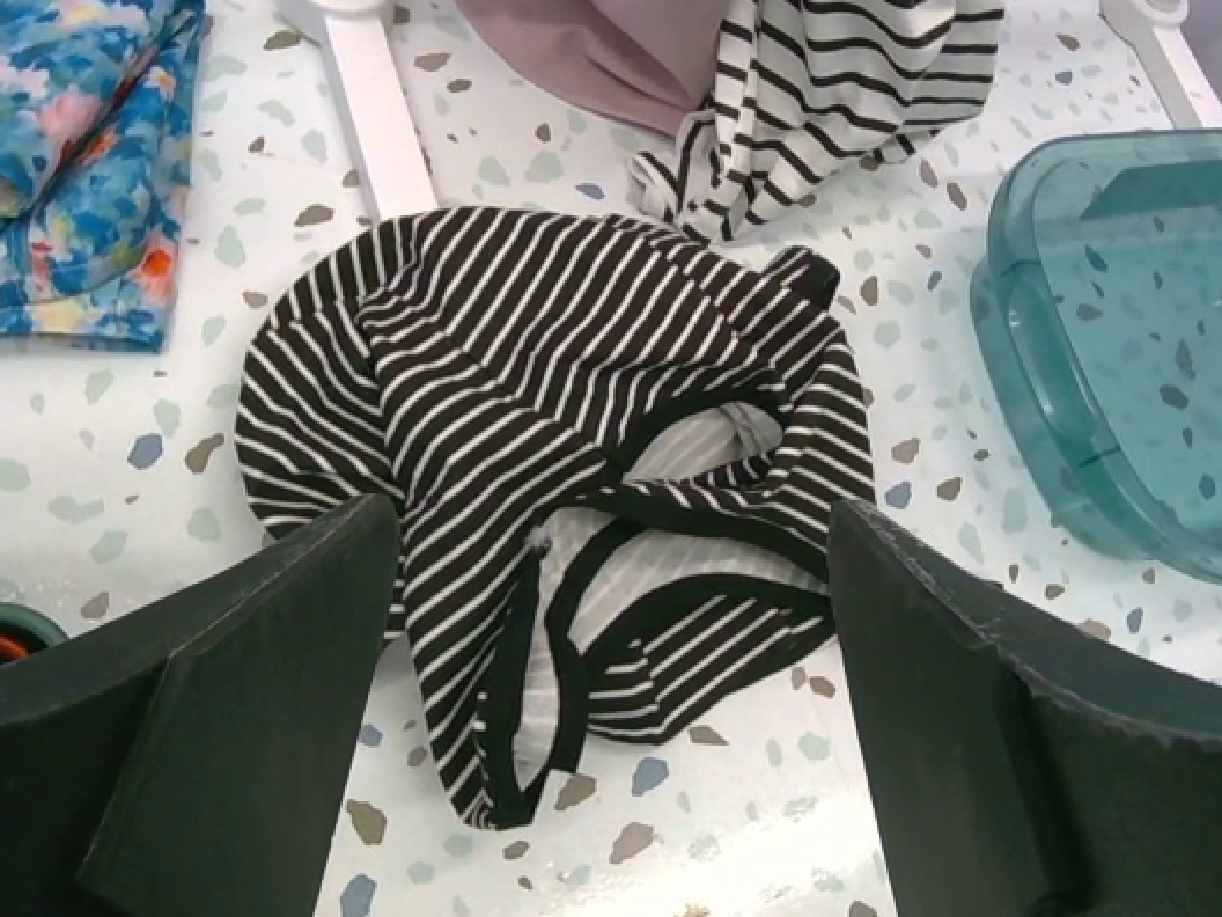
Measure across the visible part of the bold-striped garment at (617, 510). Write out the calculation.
True size ≈ 24.5 cm
Edges: (435, 211), (727, 692)
Size in the image = √((727 − 435)² + (692 − 211)²) = 563 px
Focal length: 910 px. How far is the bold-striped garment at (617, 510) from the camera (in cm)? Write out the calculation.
Depth = focal length × true size / size in the image = 910 × 24.5 / 563 = 39.6 cm
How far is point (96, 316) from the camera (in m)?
0.373
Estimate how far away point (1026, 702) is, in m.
0.073
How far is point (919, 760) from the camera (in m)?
0.100
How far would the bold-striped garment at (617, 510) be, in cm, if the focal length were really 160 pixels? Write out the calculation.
Depth = focal length × true size / size in the image = 160 × 24.5 / 563 = 7.0 cm
